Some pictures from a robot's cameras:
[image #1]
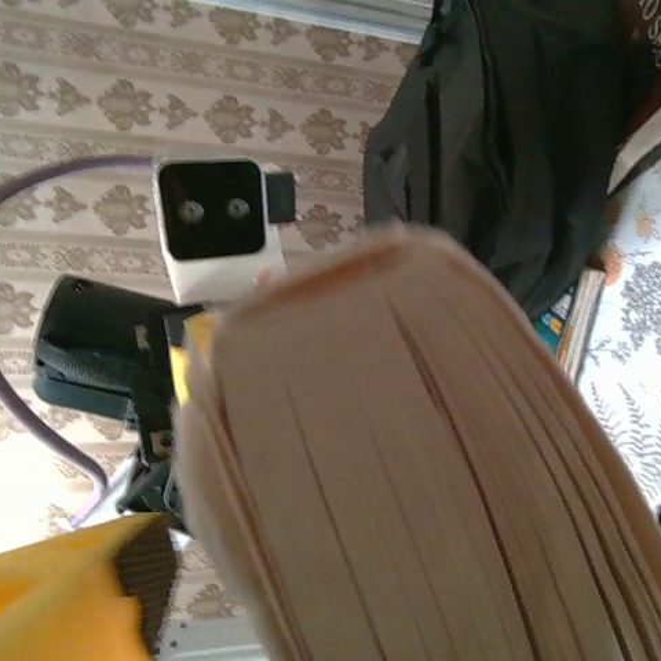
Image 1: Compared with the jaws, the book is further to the right in the image.
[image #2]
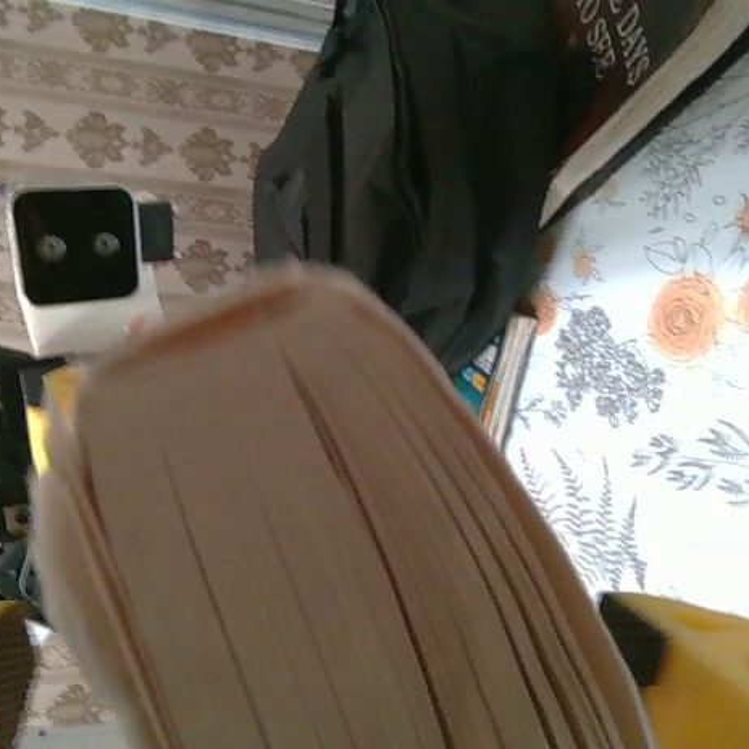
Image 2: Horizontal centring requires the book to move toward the left.
